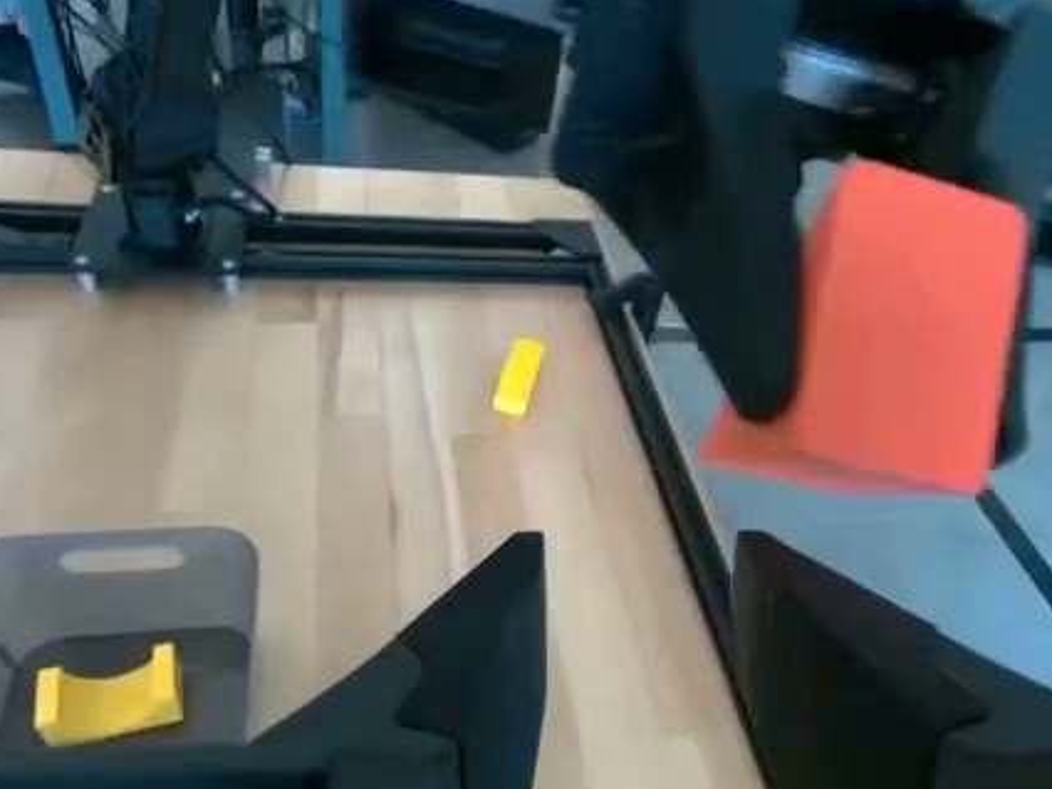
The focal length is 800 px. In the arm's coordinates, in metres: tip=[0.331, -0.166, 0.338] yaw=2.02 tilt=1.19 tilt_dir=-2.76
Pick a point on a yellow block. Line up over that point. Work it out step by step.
Yellow block: at (92, 711)
Going straight down, the gripper lands: below the picture
Offset right in the picture: about -0.205 m
Offset up in the picture: about 0.134 m
Picture right, in the arm's axes = (cos(yaw), sin(yaw)) = (cos(2.02), sin(2.02)) = (-0.434, 0.901)
Picture up, in the arm's axes = (-sin(yaw), cos(yaw)) = (-0.901, -0.434)
Move = offset right * picture right + offset up * picture up = -0.205 * (-0.434, 0.901) + 0.134 * (-0.901, -0.434) = (-0.032, -0.243) m
Target = tip + move = (0.331, -0.166) + (-0.032, -0.243) = (0.299, -0.409) m
Length of the move = sqrt((-0.032)^2 + (-0.243)^2) = 0.245 m
Lined up to begin with (within 0.02 m)? 0.245 >= 0.02, so no
